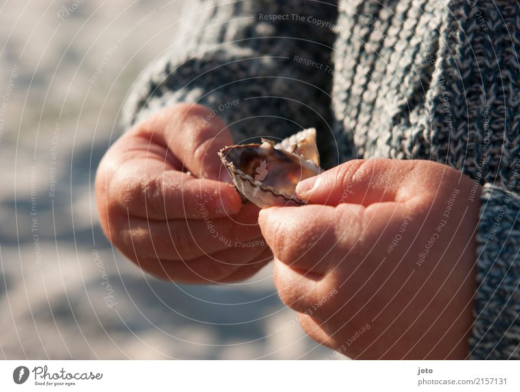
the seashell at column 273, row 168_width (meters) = 0.030
